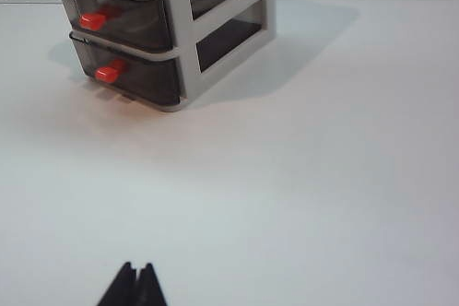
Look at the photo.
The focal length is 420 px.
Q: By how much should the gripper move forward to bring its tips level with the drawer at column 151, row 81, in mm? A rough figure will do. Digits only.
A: 252
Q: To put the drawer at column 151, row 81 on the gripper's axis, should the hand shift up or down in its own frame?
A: down
